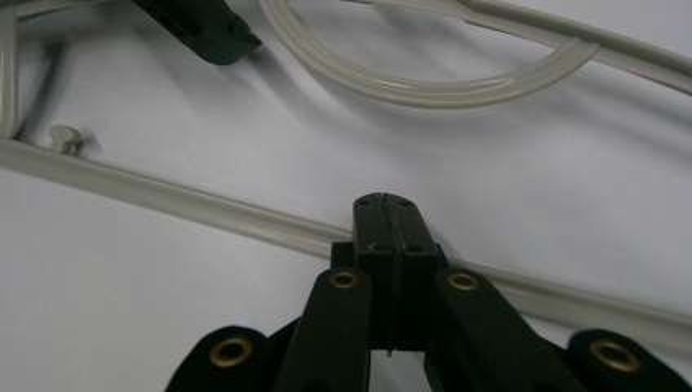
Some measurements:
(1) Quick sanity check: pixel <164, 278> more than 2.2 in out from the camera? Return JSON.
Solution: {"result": true}
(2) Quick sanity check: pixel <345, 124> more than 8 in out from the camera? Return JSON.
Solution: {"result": false}
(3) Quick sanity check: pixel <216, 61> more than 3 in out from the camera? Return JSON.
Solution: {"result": true}
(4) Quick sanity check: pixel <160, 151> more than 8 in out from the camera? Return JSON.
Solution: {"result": false}
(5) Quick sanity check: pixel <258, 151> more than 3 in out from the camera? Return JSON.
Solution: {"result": true}
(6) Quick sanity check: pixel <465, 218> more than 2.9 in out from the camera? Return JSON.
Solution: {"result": true}
